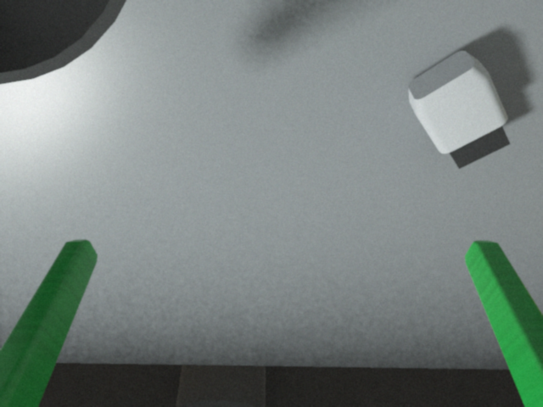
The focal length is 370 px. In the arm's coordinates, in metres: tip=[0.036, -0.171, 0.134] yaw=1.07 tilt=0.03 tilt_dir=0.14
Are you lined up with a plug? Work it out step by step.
Plug: at (460, 108)
Going straight down, the gripper lands at: (276, 126)
Error right in the picture ≈ 0.062 m
Error up in the picture ≈ 0.017 m
Picture right, in the arm's axes = (cos(yaw), sin(yaw)) = (cos(1.07), sin(1.07)) = (0.480, 0.877)
Picture up, in the arm's axes = (-sin(yaw), cos(yaw)) = (-0.877, 0.480)
Move = error right * picture right + error up * picture up = 0.062 * (0.480, 0.877) + 0.017 * (-0.877, 0.480) = (0.015, 0.063) m
Target = tip + move = (0.036, -0.171) + (0.015, 0.063) = (0.051, -0.108) m
Length of the move = sqrt(0.015^2 + 0.063^2) = 0.065 m
Lined up (within 0.02 m)? 0.065 >= 0.02, so no
